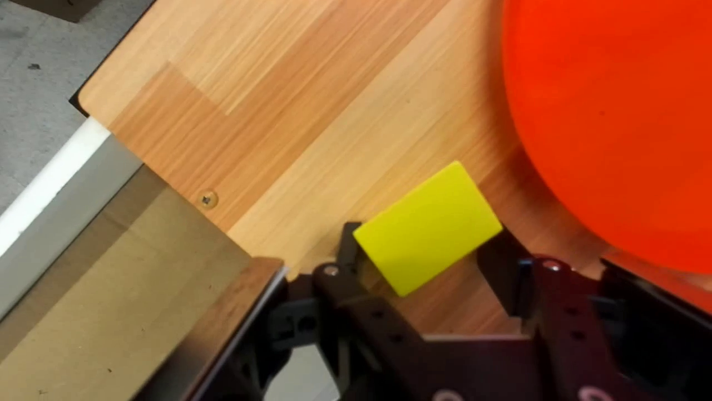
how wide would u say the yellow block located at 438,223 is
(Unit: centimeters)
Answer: 3.1 centimeters.
